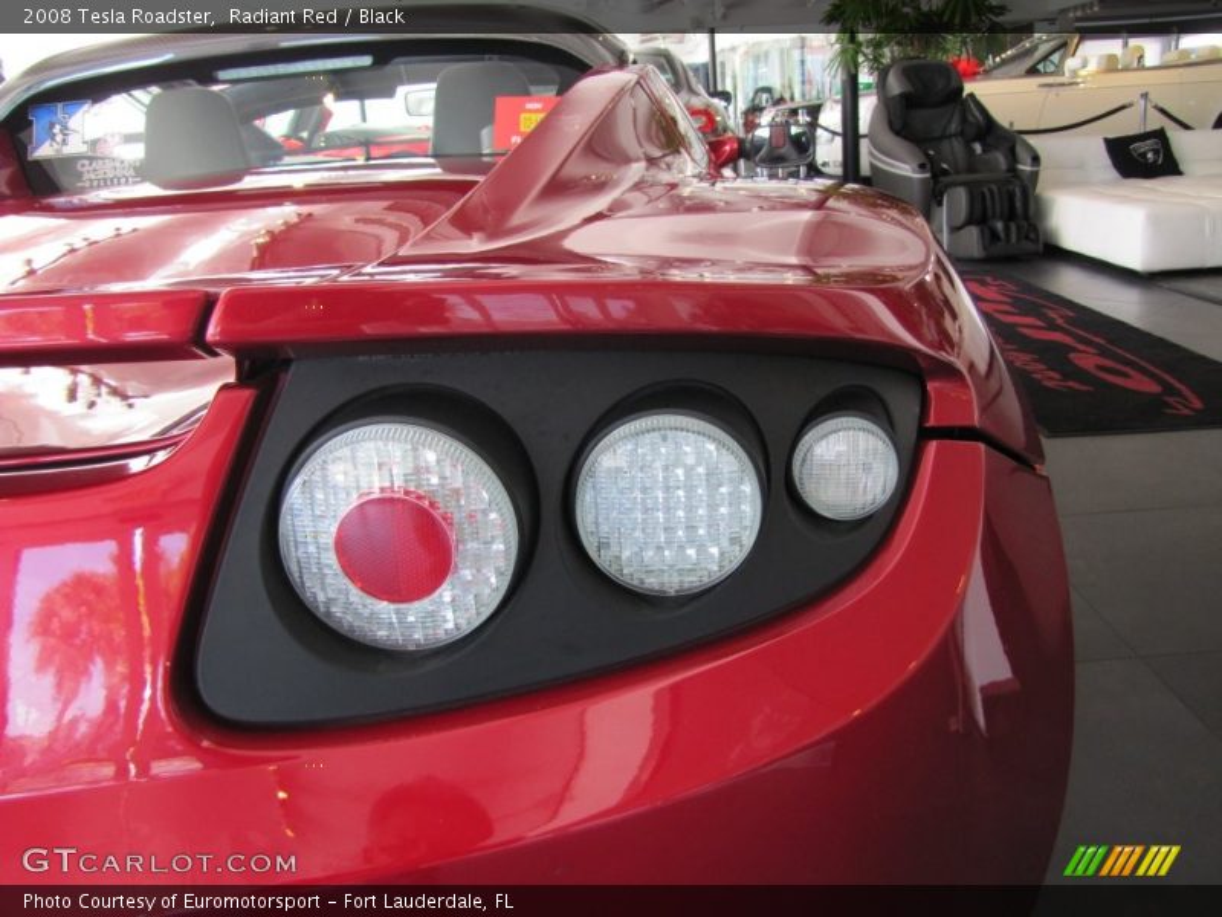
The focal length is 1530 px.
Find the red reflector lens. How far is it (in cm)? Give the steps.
Location: (394, 547)
Edge pixels: (336, 528), (452, 567)
Size in pixels = √((452 − 336)² + (567 − 528)²) = 122 px
Physical size ≈ 6.5 cm
Depth = focal length × physical size / size in pixels = 1530 × 6.5 / 122 = 81.5 cm
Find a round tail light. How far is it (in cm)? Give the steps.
Location: (399, 537)
Edge pixels: (289, 488), (506, 583)
Size in pixels = √((506 − 289)² + (583 − 488)²) = 237 px
Physical size ≈ 12.5 cm
Depth = focal length × physical size / size in pixels = 1530 × 12.5 / 237 = 80.7 cm
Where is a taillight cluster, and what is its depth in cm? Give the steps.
Location: (627, 502)
Edge pixels: (283, 552), (897, 465)
Size in pixels = √((897 − 283)² + (552 − 465)²) = 620 px
Physical size ≈ 33.6 cm
Depth = focal length × physical size / size in pixels = 1530 × 33.6 / 620 = 82.9 cm
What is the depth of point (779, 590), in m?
0.852
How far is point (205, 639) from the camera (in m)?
0.822
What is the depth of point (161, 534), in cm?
80.2
